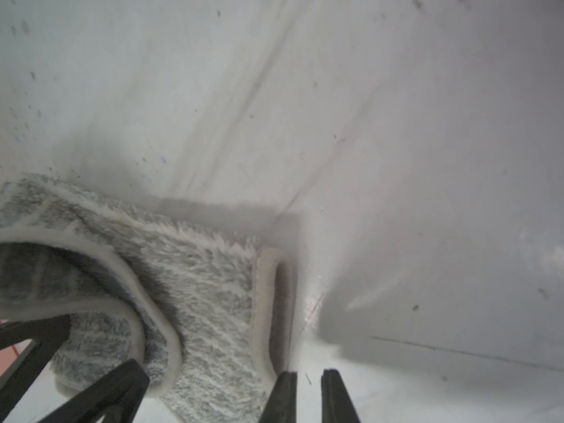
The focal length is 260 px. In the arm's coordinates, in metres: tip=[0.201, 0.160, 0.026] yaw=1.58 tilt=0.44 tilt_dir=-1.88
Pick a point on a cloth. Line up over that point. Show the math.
Cloth: at (166, 290)
Going straight down, the gripper lands at: (325, 357)
Gap right in the picture ≈ -0.067 m
Gap up in the picture ≈ 0.021 m
Picture right, in the arm's axes = (cos(yaw), sin(yaw)) = (cos(1.58), sin(1.58)) = (-0.009, 1.000)
Picture up, in the arm's axes = (-sin(yaw), cos(yaw)) = (-1.000, -0.009)
Move = gap right × picture right + gap up × picture up = -0.067 × (-0.009, 1.000) + 0.021 × (-1.000, -0.009) = (-0.020, -0.067) m
Target = tip + move = (0.201, 0.160) + (-0.020, -0.067) = (0.181, 0.093) m
Length of the move = √((-0.020)² + (-0.067)²) = 0.070 m
Lined up already (within 0.02 m)? 0.070 ≥ 0.02, so no
